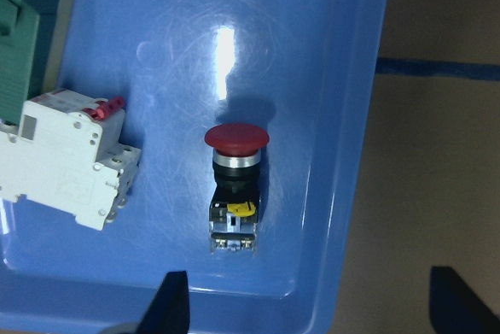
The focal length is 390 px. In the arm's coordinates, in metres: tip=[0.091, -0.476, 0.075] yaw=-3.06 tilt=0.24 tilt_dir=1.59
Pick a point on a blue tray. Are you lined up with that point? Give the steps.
Blue tray: pixel (209, 26)
Going straight down, the gripper lands at: (297, 186)
Offset right in the image ≈ -0.047 m
Offset up in the image ≈ 0.092 m
Image right, in the arm's axes = (cos(yaw), sin(yaw)) = (cos(-3.06), sin(-3.06)) = (-0.997, -0.082)
Image up, in the arm's axes = (-sin(yaw), cos(yaw)) = (0.082, -0.997)
Move = offset right × image right + offset up × image up = -0.047 × (-0.997, -0.082) + 0.092 × (0.082, -0.997) = (0.054, -0.088) m
Goal = tip + move = (0.091, -0.476) + (0.054, -0.088) = (0.145, -0.564) m
Distance to move = √(0.054² + (-0.088)²) = 0.103 m
Lined up (within 0.02 m)? 0.103 ≥ 0.02, so no
